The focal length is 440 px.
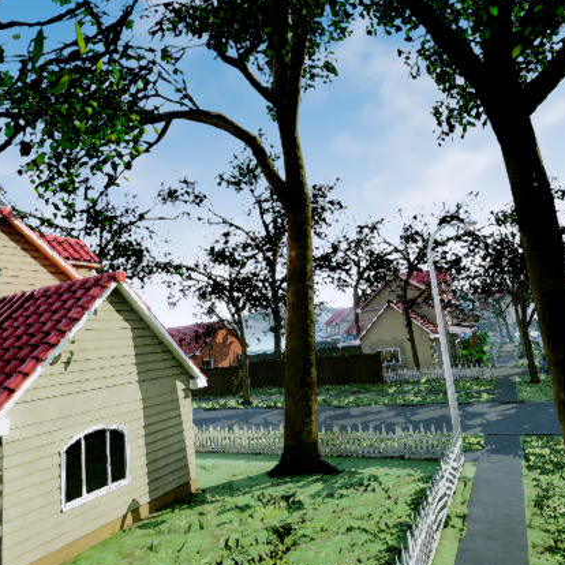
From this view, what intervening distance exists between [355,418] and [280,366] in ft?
52.5

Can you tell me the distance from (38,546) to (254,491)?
18.8ft

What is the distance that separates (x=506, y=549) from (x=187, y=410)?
362 inches

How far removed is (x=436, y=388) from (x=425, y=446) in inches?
635

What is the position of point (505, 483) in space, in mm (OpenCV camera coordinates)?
(6113, 5510, 12217)

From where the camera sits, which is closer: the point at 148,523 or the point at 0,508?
the point at 0,508

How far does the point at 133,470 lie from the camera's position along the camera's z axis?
11851mm

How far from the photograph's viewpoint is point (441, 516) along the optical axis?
393 inches

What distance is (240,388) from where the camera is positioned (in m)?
38.8

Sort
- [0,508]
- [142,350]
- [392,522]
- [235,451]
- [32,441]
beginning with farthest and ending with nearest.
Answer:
[235,451] > [142,350] > [392,522] > [32,441] > [0,508]

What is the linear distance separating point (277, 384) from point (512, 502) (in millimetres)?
29075

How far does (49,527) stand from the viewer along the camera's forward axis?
965 cm

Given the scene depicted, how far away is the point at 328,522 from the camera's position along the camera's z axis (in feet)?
34.8

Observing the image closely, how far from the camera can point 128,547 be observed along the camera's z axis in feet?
33.6

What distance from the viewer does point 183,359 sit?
45.7 ft

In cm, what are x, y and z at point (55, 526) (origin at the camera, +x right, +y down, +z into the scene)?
(-501, 536, 978)

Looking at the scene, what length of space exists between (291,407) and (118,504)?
5912 millimetres

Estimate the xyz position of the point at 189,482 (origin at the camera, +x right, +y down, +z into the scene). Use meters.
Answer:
(-2.90, 6.17, 13.70)

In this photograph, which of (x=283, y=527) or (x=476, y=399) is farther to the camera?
(x=476, y=399)

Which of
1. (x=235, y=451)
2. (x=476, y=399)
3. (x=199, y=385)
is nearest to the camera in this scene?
(x=199, y=385)

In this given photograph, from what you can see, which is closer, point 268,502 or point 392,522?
point 392,522

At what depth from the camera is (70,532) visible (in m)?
10.1

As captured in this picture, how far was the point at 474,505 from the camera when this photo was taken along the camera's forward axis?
11.0m
